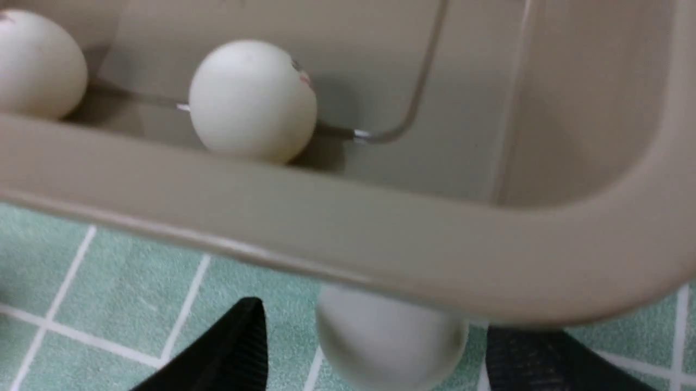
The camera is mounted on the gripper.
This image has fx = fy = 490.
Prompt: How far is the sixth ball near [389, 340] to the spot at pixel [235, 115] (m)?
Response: About 0.076 m

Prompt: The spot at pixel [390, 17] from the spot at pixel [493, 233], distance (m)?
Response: About 0.148 m

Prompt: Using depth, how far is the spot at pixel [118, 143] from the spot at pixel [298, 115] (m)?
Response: About 0.078 m

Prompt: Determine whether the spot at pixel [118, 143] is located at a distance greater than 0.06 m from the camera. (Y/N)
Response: Y

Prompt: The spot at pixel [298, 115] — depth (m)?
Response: About 0.149 m

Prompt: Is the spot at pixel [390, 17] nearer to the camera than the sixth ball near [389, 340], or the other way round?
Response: The sixth ball near [389, 340]

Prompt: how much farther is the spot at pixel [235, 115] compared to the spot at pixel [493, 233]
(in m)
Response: About 0.078 m

